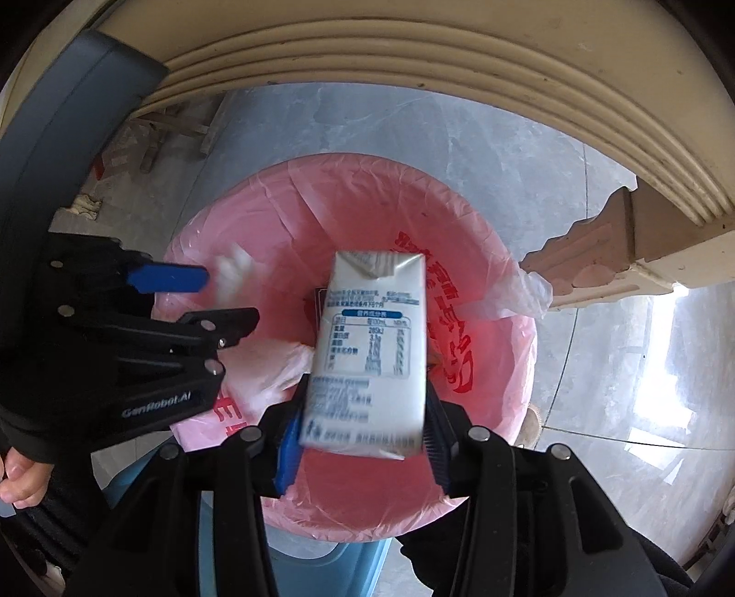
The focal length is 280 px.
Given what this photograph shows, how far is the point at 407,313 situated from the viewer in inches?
3.96

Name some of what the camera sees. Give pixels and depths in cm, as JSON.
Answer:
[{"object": "white milk carton", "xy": [367, 348], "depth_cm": 9.5}]

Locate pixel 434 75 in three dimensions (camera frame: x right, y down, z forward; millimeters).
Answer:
(24, -79, 68)

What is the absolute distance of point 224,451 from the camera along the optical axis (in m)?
0.064

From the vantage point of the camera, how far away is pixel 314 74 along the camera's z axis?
0.078 m

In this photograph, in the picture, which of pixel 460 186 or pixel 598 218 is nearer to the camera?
pixel 598 218

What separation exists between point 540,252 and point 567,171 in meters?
0.303

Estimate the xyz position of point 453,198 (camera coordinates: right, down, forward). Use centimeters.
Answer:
(5.1, -6.4, 14.7)

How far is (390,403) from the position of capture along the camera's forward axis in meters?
0.086

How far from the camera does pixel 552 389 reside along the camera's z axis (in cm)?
37.5

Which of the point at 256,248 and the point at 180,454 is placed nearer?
the point at 180,454

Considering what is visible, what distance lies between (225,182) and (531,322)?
22.77 inches

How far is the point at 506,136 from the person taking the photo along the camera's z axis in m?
0.419

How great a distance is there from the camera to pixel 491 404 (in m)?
0.155

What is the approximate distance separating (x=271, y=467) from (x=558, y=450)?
0.082 m

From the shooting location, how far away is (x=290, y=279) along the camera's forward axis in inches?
12.28

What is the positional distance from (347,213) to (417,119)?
38.5 centimetres

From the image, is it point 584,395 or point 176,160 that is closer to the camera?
point 584,395
